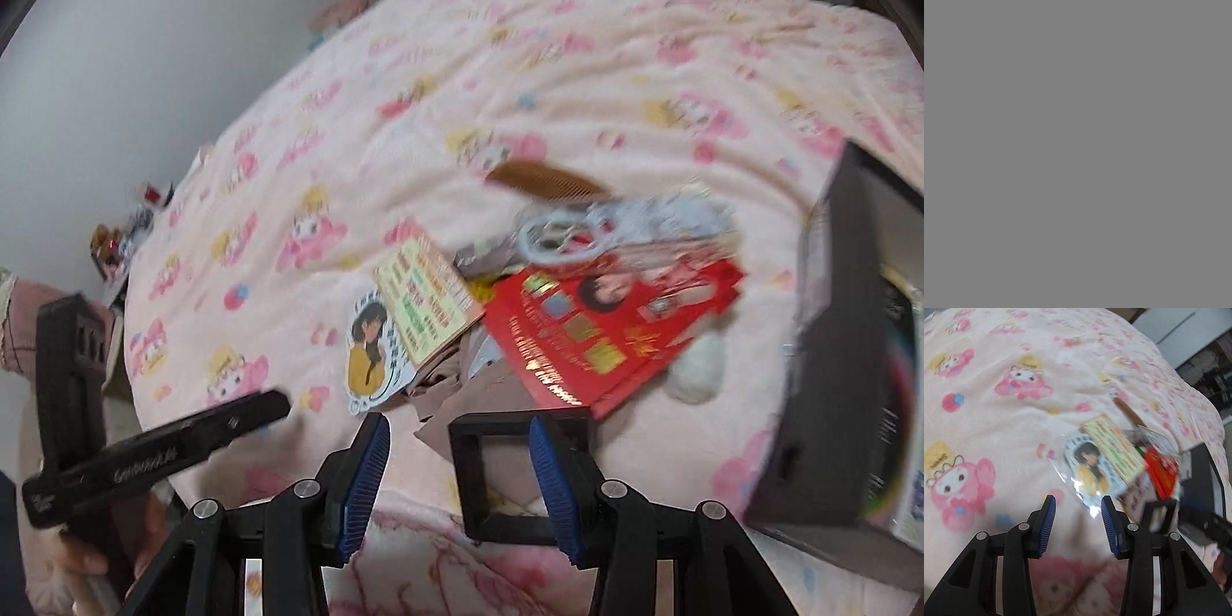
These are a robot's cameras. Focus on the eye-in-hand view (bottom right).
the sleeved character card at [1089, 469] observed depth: 180 mm
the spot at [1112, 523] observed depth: 84 mm
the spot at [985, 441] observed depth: 137 mm
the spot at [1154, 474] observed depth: 210 mm
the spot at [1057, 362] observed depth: 212 mm
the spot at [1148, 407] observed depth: 344 mm
